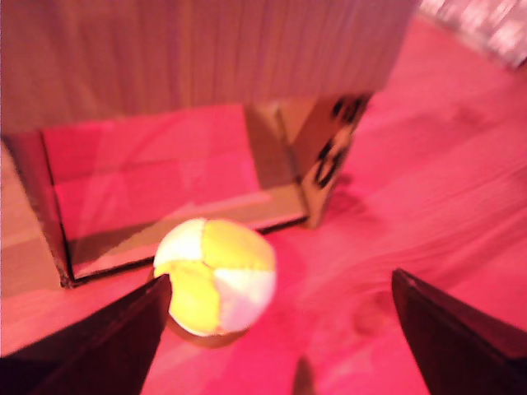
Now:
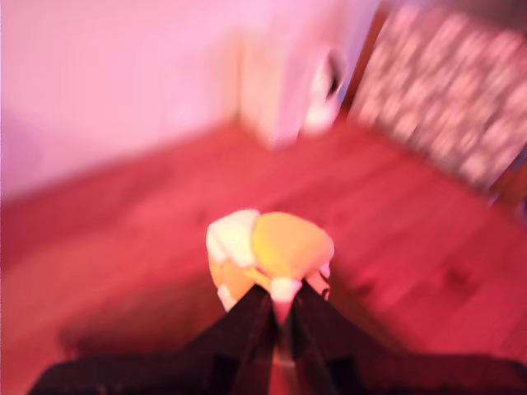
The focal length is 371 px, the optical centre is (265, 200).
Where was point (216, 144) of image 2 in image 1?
out of view
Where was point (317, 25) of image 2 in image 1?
out of view
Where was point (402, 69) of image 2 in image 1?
out of view
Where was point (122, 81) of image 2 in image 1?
out of view
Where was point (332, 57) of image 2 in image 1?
out of view
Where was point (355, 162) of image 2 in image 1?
hidden
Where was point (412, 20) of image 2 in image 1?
out of view
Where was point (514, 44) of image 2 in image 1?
out of view
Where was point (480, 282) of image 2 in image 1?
[496, 126]
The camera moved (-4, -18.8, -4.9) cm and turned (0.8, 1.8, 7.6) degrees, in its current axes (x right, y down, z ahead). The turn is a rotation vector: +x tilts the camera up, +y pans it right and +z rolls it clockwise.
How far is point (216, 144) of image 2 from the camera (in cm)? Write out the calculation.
Same point in image 1: out of view, so can't triangulate
Estimated depth ≈ 58.7 cm
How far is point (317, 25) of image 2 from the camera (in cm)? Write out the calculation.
Same point in image 1: out of view, so can't triangulate
Estimated depth ≈ 63.6 cm
